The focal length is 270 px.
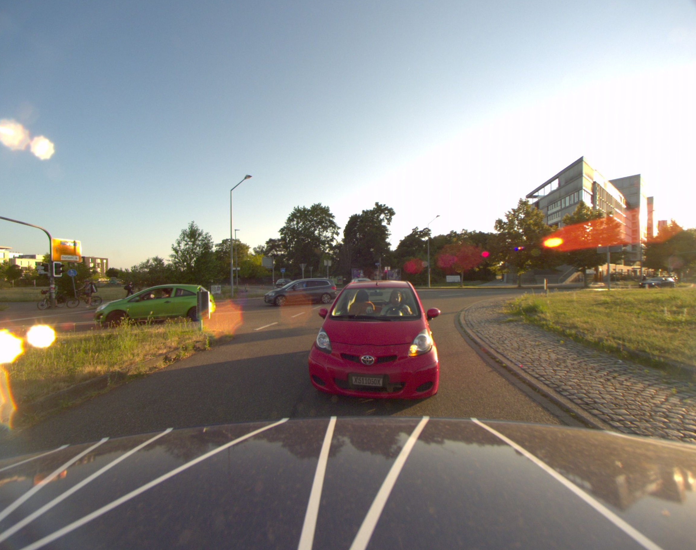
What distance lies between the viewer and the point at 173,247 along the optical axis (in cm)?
2762

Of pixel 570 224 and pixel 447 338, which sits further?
pixel 570 224

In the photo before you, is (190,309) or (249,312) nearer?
(190,309)

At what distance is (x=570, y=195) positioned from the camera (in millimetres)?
71594

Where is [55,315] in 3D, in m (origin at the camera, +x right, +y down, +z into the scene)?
(-16.46, 2.28, 14.42)

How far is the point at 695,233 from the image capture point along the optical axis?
57.1 m

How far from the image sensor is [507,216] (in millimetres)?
44666

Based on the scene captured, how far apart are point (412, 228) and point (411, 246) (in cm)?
1048

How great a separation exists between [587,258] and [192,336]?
49.4 m

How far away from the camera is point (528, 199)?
4326cm

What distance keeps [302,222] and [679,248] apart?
241 ft

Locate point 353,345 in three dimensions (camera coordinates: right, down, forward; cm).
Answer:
(5, 87, 336)

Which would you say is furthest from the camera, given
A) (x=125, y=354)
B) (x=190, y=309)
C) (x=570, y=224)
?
(x=570, y=224)

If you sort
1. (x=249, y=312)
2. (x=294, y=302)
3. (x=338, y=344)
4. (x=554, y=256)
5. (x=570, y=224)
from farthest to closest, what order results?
1. (x=570, y=224)
2. (x=554, y=256)
3. (x=294, y=302)
4. (x=249, y=312)
5. (x=338, y=344)

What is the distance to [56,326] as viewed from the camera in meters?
10.3

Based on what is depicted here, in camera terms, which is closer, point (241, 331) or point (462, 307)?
point (241, 331)

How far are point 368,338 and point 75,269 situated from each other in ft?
105

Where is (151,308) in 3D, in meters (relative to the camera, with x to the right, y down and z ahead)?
(-7.14, 1.20, 9.50)

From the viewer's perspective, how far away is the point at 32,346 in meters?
6.06

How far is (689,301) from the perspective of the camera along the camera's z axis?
11.7 metres

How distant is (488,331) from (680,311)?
286 inches

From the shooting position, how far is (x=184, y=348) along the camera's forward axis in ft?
19.3

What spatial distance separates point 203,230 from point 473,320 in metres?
28.6
